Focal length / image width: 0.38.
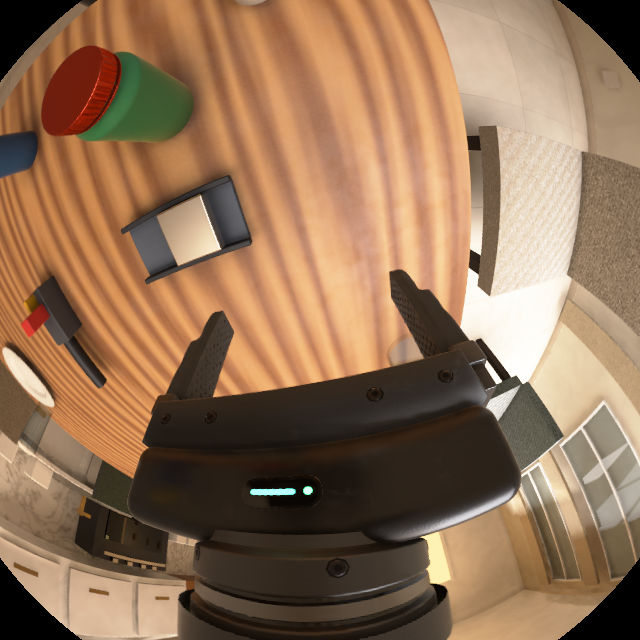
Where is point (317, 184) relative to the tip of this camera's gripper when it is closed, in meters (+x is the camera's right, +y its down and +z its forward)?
(0.007, -0.127, 0.064)

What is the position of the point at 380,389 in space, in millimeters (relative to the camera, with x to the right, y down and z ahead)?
(16, 19, 62)

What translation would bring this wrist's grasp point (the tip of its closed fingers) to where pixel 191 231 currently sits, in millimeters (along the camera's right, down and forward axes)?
(-115, -75, 45)

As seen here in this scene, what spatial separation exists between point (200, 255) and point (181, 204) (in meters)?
0.056

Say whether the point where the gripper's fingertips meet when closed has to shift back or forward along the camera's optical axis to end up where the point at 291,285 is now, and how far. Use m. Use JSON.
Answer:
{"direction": "forward", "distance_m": 0.129}

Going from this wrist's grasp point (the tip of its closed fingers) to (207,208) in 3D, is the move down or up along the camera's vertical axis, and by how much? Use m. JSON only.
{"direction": "up", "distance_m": 0.094}

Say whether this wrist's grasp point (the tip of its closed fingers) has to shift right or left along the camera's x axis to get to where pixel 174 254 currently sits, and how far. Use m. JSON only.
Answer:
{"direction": "left", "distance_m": 0.140}

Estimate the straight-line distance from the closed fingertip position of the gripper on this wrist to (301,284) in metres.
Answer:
0.134

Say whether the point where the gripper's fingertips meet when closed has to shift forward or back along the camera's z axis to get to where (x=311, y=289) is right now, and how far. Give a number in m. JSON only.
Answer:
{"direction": "forward", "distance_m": 0.135}

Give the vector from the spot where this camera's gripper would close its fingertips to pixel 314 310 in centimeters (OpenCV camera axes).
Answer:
(0.2, -0.1, 15.3)

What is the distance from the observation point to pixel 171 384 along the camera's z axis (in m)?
0.101

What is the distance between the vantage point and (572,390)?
1357 millimetres

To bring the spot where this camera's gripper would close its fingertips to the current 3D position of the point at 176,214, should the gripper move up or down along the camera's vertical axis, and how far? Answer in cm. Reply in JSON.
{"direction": "up", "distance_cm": 9.0}

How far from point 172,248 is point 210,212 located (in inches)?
2.15

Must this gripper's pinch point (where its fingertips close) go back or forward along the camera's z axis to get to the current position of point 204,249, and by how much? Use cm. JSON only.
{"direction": "forward", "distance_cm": 5.7}

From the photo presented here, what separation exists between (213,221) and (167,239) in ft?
0.172

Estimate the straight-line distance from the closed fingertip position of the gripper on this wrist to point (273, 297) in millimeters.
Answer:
145

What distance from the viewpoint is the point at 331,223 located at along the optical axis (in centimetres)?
24.4

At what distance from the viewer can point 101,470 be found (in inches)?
42.97

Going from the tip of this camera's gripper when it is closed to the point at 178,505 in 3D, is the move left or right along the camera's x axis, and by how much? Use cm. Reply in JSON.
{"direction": "left", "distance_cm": 2.8}
